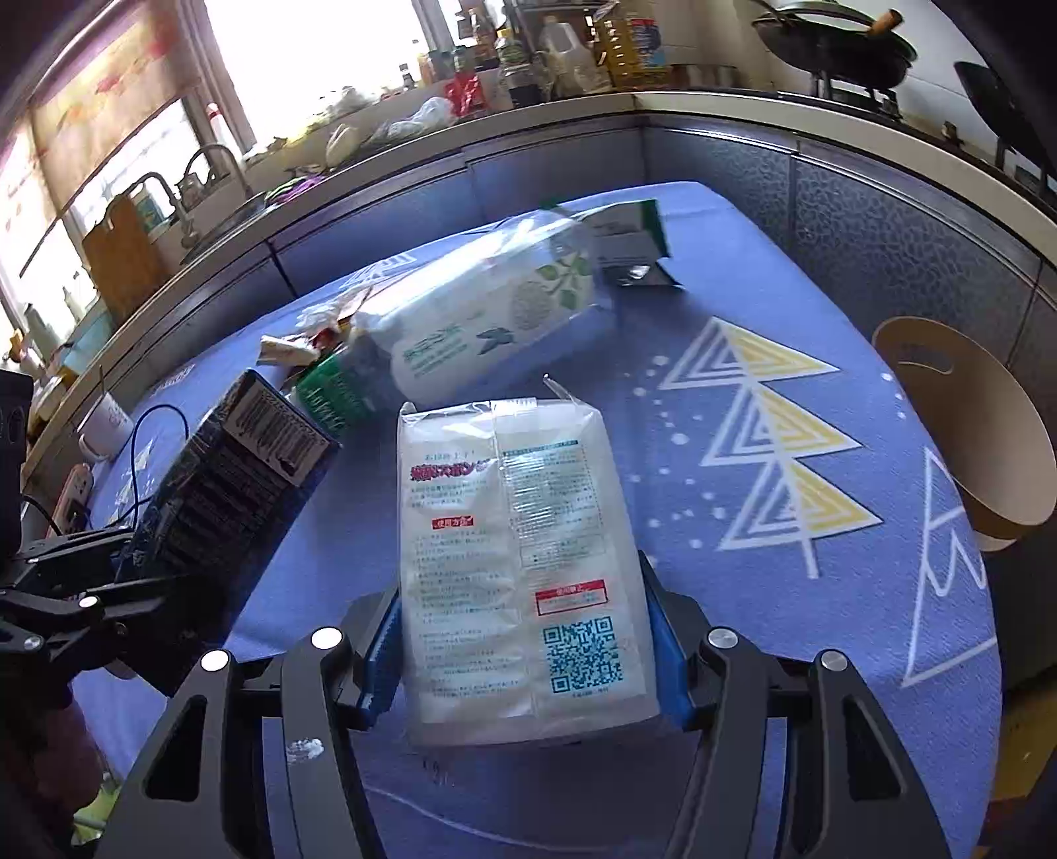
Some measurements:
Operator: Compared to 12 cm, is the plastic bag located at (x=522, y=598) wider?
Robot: No
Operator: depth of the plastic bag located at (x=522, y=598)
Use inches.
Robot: 3.6 in
